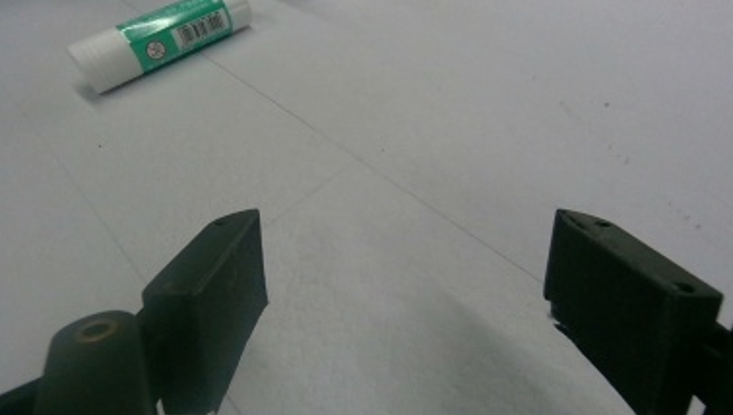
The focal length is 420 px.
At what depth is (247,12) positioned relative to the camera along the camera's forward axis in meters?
0.245

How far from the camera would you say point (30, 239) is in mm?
162

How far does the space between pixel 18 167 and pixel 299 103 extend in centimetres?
13.0

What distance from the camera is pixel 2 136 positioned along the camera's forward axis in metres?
0.205

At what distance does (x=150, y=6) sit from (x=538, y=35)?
0.251m

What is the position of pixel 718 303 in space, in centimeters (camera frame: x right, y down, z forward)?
(5.4, 1.5, 6.4)

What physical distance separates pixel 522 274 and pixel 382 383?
58mm

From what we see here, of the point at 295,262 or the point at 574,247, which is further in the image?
the point at 295,262

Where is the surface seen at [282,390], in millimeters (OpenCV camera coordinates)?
(-24, 53, 120)

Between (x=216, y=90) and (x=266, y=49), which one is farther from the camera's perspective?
(x=266, y=49)

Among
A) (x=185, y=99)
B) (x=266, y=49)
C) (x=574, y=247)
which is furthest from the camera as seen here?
(x=266, y=49)

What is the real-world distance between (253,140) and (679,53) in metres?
0.216

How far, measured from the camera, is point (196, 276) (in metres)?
0.070

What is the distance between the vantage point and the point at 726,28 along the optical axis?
223mm

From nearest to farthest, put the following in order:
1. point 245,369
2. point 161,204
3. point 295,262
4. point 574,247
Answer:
1. point 574,247
2. point 245,369
3. point 295,262
4. point 161,204

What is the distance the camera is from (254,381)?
12.3 centimetres

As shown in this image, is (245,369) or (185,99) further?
(185,99)

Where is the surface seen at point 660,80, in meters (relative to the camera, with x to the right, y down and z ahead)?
(0.140, -0.061, 0.200)

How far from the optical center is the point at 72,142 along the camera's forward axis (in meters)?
0.199

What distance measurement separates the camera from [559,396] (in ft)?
0.378

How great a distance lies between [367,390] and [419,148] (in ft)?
0.332

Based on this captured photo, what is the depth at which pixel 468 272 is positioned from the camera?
14.1cm

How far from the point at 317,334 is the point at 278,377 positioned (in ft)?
0.055
